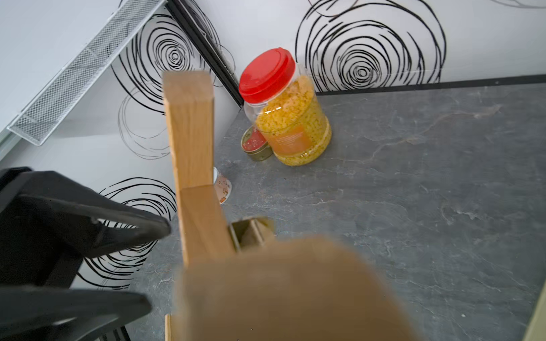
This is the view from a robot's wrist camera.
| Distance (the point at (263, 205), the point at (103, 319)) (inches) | 16 |
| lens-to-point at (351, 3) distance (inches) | 18 |
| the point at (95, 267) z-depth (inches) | 22 |
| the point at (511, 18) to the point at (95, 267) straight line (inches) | 38 |
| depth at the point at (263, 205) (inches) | 20 |
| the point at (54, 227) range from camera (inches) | 5 |
